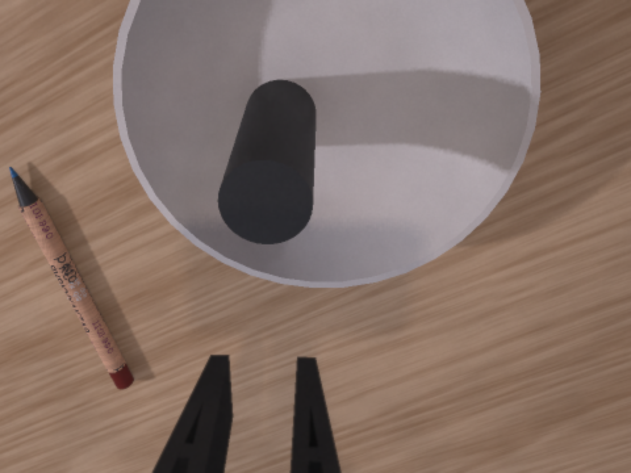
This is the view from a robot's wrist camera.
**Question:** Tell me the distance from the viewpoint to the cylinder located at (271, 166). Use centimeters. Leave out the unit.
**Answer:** 18

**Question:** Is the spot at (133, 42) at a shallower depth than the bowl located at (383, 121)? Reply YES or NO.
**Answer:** YES

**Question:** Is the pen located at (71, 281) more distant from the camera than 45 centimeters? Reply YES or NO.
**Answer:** NO

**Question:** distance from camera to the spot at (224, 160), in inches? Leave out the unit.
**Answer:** 10

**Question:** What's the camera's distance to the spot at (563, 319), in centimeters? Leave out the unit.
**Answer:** 31

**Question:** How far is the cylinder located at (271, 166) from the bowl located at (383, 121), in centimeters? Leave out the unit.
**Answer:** 9

